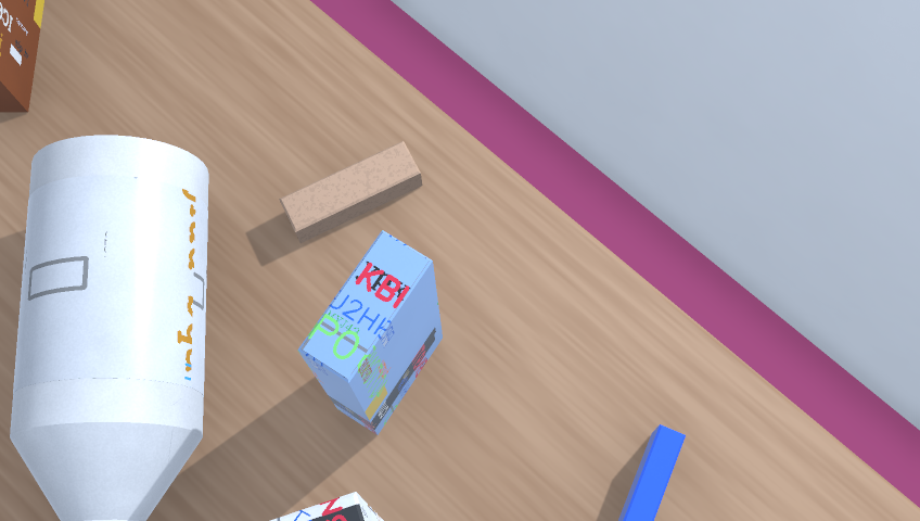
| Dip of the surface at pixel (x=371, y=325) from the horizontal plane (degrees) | 0 |
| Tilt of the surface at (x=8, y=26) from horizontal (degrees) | 90 |
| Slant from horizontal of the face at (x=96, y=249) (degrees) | 7 |
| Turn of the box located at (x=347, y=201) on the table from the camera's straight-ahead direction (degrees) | 66 |
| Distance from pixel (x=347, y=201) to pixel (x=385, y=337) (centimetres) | 11 |
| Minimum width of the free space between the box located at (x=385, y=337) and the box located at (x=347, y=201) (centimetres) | 4 |
